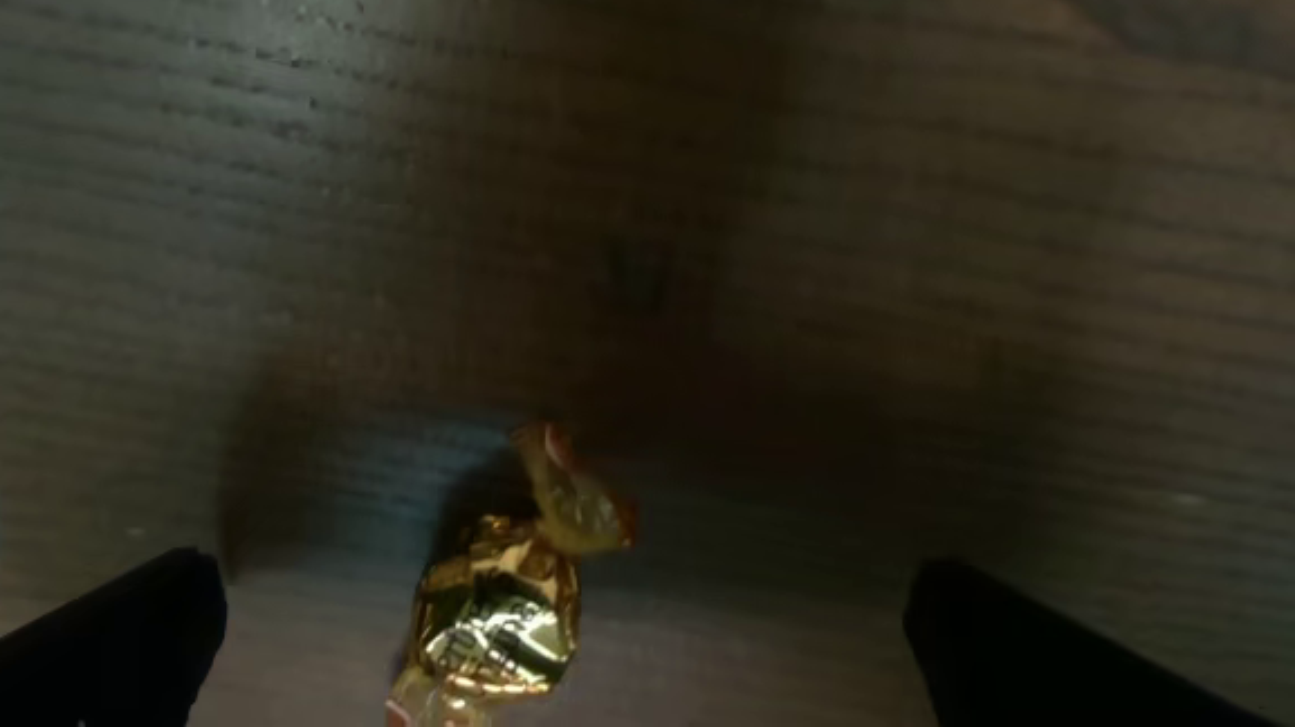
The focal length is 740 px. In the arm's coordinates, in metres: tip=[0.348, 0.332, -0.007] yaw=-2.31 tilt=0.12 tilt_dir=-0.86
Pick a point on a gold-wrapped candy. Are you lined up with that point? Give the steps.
Gold-wrapped candy: at (499, 593)
Spot straight below the gripper: (574, 555)
Gap right in the picture ≈ -0.009 m
Gap up in the picture ≈ 0.001 m
Picture right, in the arm's axes = (cos(yaw), sin(yaw)) = (cos(-2.31), sin(-2.31)) = (-0.674, -0.739)
Picture up, in the arm's axes = (-sin(yaw), cos(yaw)) = (0.739, -0.674)
Move = gap right × picture right + gap up × picture up = -0.009 × (-0.674, -0.739) + 0.001 × (0.739, -0.674) = (0.007, 0.006) m
Target = tip + move = (0.348, 0.332) + (0.007, 0.006) = (0.355, 0.338) m
Length of the move = √(0.007² + 0.006²) = 0.009 m
Lined up (within 0.02 m)? 0.009 < 0.02, so yes
